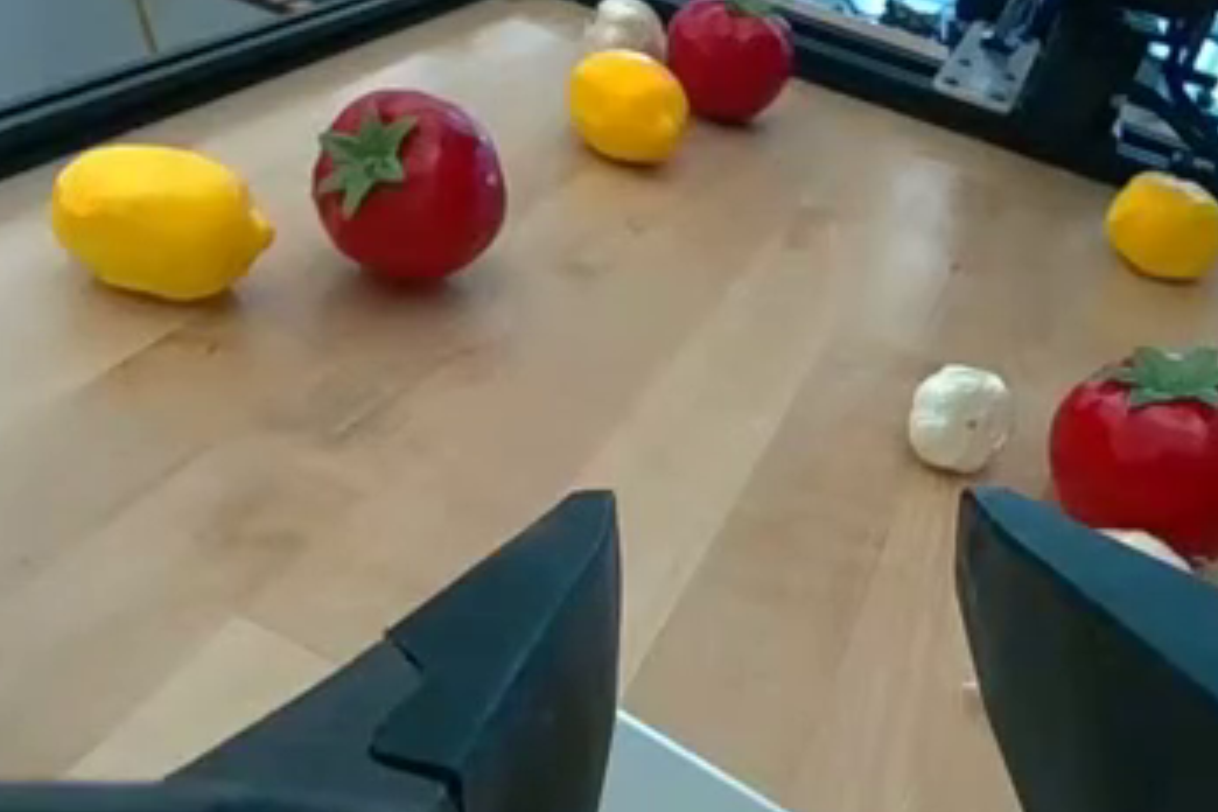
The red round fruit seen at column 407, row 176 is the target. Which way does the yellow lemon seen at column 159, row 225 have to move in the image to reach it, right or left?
right

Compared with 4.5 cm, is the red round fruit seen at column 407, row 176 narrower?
no

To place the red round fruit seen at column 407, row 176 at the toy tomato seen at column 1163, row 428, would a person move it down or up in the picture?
down

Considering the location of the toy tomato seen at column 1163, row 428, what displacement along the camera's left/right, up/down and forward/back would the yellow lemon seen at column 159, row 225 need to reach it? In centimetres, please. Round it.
31 cm to the right, 6 cm down, 1 cm back

